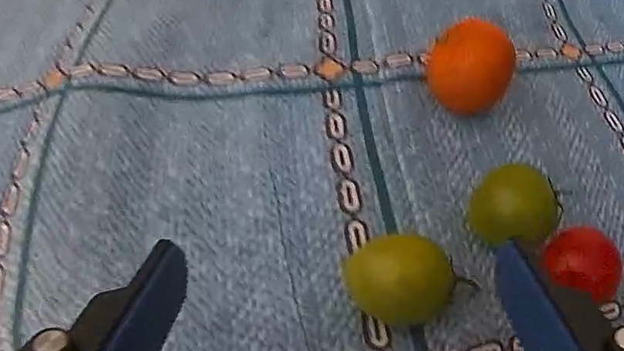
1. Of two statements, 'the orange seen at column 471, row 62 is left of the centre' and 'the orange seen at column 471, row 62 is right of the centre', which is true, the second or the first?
the second
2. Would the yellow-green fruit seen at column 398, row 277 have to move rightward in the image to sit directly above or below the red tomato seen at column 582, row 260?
yes
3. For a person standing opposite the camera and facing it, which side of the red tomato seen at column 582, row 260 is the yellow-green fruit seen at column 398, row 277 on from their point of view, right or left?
right
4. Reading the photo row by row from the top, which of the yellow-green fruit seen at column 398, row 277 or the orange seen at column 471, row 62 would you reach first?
the orange
